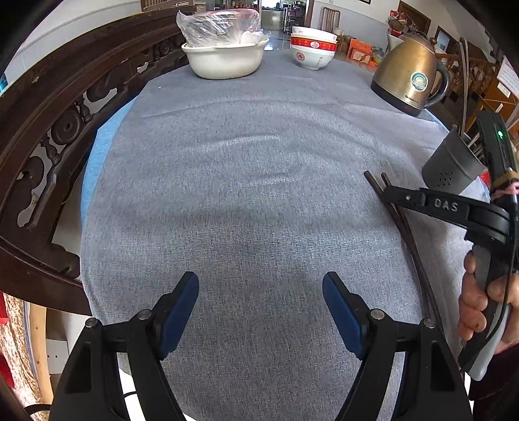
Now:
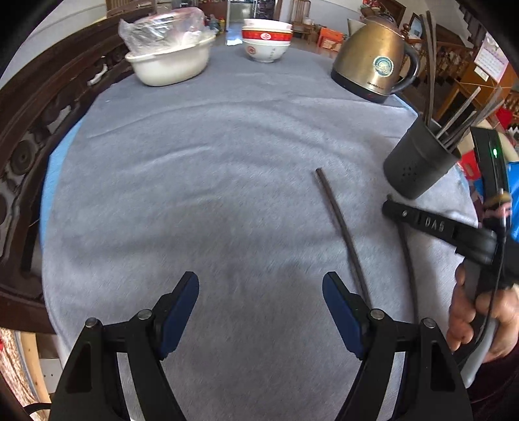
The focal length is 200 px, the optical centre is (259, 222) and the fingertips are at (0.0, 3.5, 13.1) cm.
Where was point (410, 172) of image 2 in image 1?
[445, 177]
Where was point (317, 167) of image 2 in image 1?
[371, 166]
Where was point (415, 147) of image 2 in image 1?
[450, 154]
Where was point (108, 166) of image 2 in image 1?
[169, 143]
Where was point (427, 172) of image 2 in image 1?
[459, 178]
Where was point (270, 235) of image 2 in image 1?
[337, 218]
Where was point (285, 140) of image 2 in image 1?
[342, 140]
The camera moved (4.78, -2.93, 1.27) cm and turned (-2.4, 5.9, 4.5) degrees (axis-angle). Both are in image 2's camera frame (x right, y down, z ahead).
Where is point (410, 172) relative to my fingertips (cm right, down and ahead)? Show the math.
Same point in image 1: (445, 177)
Lens distortion: too large to triangulate
Estimated depth: about 19.1 cm
Right of the camera: about 18.9 cm
Down from the camera: about -6.3 cm
Offset = (right, down, depth) - fingertips = (18.9, -6.3, 19.1) - (0.0, 3.5, 13.1) = (18.9, -9.8, 6.0) cm
Between the fingers? no
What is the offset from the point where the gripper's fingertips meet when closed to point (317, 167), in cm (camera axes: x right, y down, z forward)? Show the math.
Same point in image 1: (371, 166)
Lens distortion: too large to triangulate
Estimated depth: about 22.3 cm
Right of the camera: about 6.9 cm
Down from the camera: about -6.5 cm
Offset = (right, down, depth) - fingertips = (6.9, -6.5, 22.3) - (0.0, 3.5, 13.1) = (6.9, -10.0, 9.2) cm
Between the fingers? no
